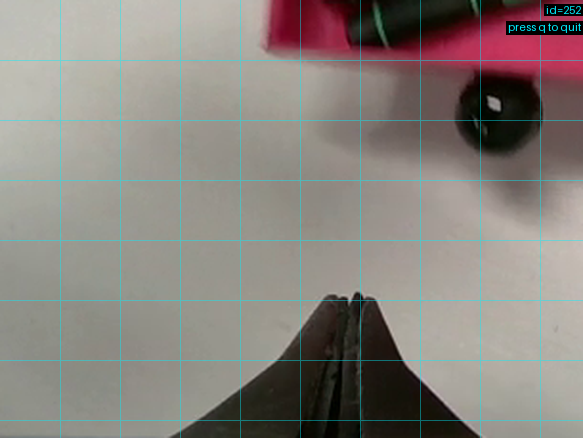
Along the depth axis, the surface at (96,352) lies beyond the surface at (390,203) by 0.06m.
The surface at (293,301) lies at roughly 0.36m from the camera.
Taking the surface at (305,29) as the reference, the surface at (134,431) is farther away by 0.10m.
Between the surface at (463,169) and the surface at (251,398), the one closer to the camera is the surface at (251,398).
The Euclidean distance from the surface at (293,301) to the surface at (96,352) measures 0.11m.
